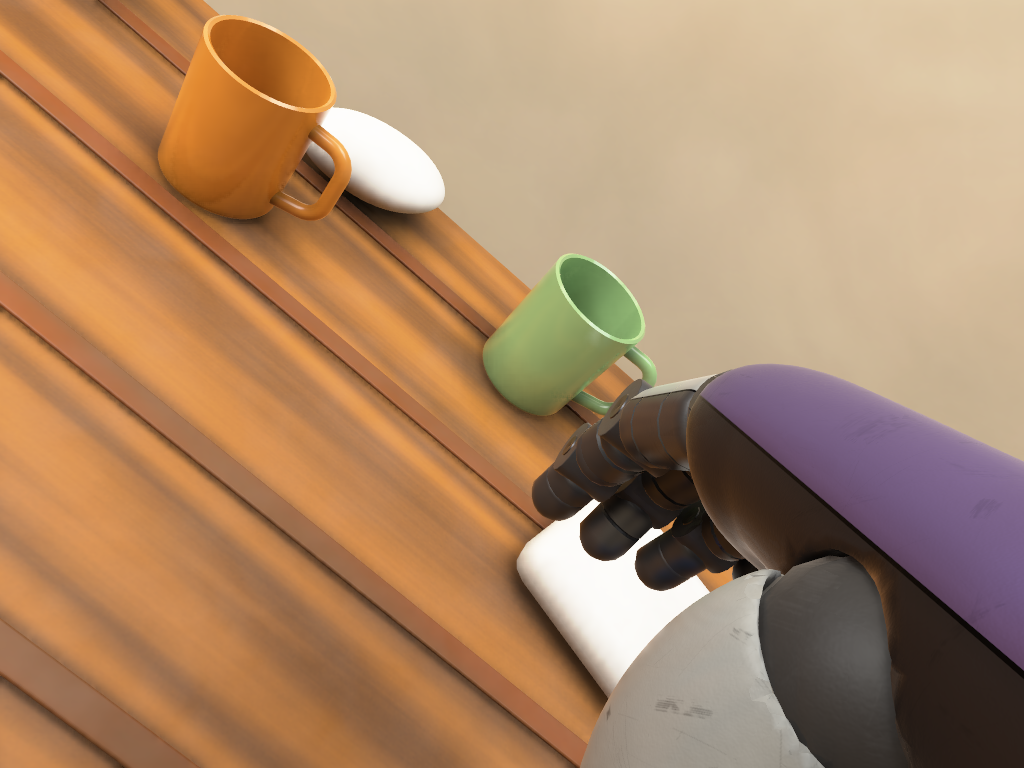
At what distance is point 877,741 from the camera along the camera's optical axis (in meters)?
0.108

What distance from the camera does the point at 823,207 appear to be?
85.4cm

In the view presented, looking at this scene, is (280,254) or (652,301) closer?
(280,254)

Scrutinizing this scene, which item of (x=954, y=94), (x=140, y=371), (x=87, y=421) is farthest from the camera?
(x=954, y=94)

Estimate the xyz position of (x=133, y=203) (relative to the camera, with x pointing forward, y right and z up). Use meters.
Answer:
(0.486, -0.237, 0.113)

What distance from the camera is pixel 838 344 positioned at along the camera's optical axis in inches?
36.54

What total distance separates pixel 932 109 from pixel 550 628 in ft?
2.134

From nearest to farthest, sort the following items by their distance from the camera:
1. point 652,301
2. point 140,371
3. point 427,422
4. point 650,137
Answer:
point 140,371
point 427,422
point 650,137
point 652,301

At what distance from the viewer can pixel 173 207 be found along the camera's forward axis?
49.8cm

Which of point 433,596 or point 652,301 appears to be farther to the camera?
point 652,301

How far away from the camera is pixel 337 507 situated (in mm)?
443

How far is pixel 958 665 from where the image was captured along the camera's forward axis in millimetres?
96

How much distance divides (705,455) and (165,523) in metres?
0.293

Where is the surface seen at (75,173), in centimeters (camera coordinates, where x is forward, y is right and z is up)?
(47.2, -26.6, 12.8)

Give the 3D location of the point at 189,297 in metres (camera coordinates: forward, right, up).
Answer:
(0.468, -0.195, 0.052)

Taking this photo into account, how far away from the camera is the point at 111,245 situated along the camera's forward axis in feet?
1.498

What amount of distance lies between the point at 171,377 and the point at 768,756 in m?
0.391

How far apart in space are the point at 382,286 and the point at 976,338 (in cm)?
68.5

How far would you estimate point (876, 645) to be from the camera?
111 mm

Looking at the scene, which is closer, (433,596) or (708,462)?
(708,462)

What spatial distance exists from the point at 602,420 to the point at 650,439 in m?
0.055

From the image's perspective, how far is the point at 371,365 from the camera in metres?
0.521
